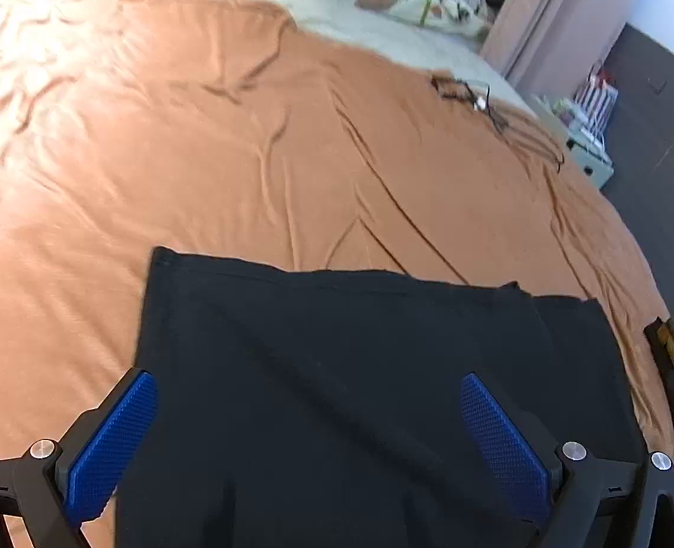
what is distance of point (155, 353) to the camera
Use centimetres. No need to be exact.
Roughly 22 centimetres
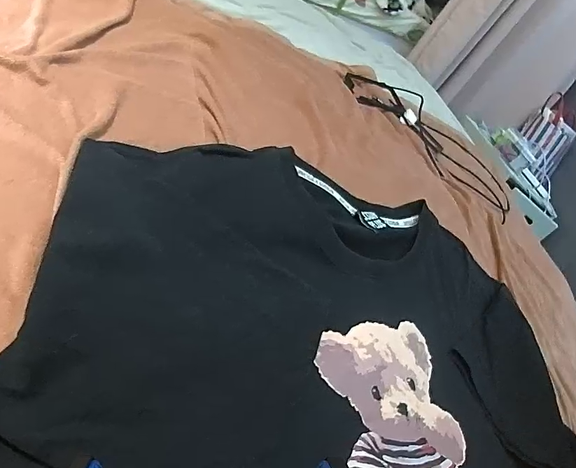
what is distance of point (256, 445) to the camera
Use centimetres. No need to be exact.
Roughly 20 centimetres
